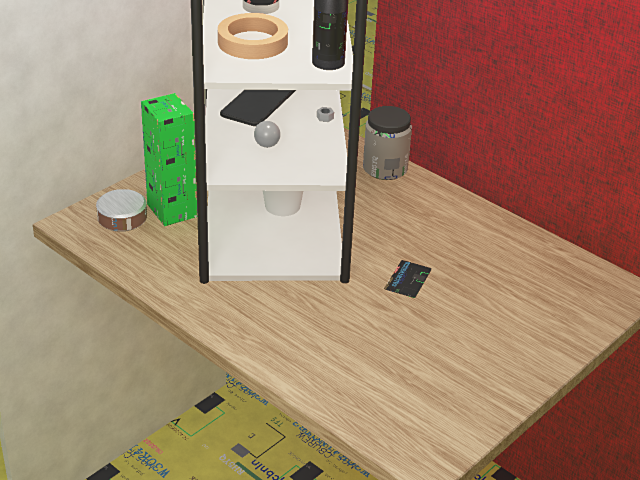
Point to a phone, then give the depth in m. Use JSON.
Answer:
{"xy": [255, 105], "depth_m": 1.977}

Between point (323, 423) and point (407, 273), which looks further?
point (407, 273)

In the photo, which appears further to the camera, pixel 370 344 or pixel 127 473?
pixel 127 473

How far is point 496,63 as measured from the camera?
2.35 meters

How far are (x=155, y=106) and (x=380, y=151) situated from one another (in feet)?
1.40

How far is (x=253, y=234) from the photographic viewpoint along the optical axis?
199.5 centimetres

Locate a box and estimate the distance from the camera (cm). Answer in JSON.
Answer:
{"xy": [169, 158], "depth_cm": 194.8}

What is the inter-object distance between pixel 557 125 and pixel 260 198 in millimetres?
631

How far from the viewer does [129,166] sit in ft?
7.99

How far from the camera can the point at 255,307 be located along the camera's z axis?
6.096 ft

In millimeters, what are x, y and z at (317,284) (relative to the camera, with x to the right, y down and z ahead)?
(-4, 72, 1910)

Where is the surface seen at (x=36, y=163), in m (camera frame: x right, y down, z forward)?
(-0.539, -0.145, 2.241)

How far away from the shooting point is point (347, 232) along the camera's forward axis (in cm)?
185.3

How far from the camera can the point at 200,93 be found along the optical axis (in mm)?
1693

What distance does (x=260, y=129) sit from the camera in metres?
1.86

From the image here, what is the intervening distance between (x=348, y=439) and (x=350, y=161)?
419 mm

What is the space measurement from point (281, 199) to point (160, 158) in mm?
220

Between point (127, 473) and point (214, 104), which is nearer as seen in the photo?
point (214, 104)

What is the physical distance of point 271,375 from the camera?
5.691 feet
